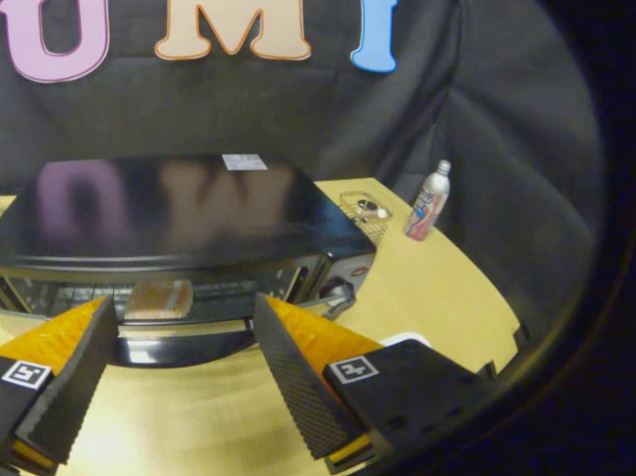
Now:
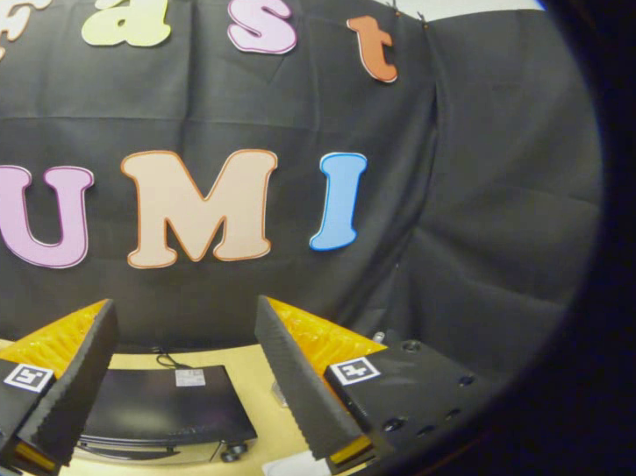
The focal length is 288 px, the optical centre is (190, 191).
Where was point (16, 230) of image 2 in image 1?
[28, 48]
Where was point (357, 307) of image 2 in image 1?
[399, 156]
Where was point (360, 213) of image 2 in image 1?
[397, 44]
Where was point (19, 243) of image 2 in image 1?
[31, 62]
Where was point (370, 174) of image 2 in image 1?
[402, 13]
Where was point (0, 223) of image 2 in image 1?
[11, 48]
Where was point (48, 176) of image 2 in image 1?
out of view
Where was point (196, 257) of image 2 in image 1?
[231, 49]
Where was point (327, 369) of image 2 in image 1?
on the gripper
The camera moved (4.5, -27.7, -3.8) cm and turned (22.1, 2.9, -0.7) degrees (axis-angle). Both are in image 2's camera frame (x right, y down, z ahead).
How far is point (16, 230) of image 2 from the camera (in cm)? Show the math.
Match in image 1: (28, 48)
Lens distortion: too large to triangulate
Depth by eye ≈ 62.1 cm
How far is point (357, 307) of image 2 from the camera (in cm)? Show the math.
Match in image 1: (399, 156)
Lens distortion: too large to triangulate
Depth by eye ≈ 76.7 cm
